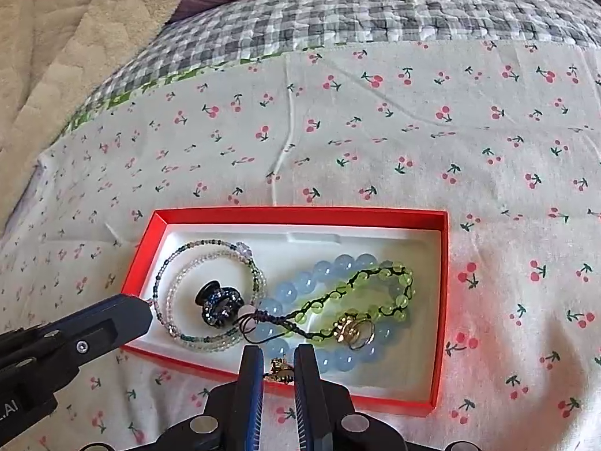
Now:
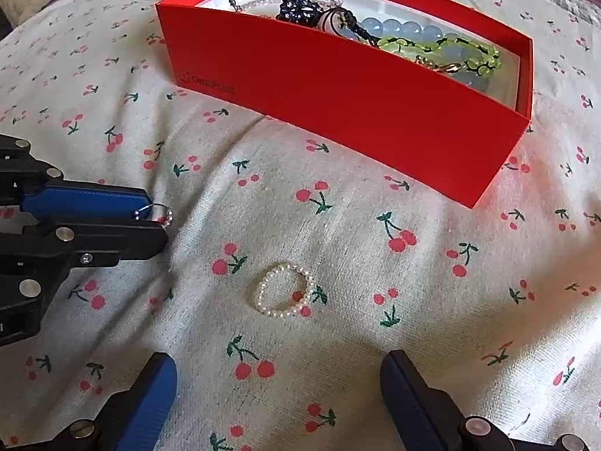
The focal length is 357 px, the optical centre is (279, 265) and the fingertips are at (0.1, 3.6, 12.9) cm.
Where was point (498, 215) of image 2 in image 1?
[448, 415]
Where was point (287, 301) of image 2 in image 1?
out of view
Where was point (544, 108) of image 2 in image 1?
[486, 236]
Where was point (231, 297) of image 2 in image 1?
out of view
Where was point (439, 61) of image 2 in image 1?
[356, 308]
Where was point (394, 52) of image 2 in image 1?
[311, 327]
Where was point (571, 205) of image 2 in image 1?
[523, 362]
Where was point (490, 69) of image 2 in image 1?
[404, 310]
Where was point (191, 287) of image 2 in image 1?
out of view
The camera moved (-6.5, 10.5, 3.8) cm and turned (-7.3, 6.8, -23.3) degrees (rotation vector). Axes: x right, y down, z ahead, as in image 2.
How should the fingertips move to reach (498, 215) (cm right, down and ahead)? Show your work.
In image 1: (448, 415)
Lens distortion: too large to triangulate
Depth ≈ 13.9 cm
Right of the camera ≈ 9.9 cm
Down from the camera ≈ -2.3 cm
Offset = (right, down, depth) - fingertips = (9.9, -2.3, 13.9) - (0.1, 3.6, 12.9) = (9.8, -5.9, 1.0) cm
Would the fingertips close on that exact spot? no
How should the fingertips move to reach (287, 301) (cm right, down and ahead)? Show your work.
In image 1: out of view, so can't triangulate
Depth ≈ 12.9 cm
Right of the camera = (x - centre x) · depth / focal length = (287 - 279) · 12.9 / 357 = 0.3 cm
Down from the camera = (y - centre y) · depth / focal length = (301 - 265) · 12.9 / 357 = 1.3 cm
Offset = (right, down, depth) - fingertips = (0.3, 1.3, 12.9) - (0.1, 3.6, 12.9) = (0.2, -2.3, 0.0) cm
Would the fingertips close on that exact spot? no
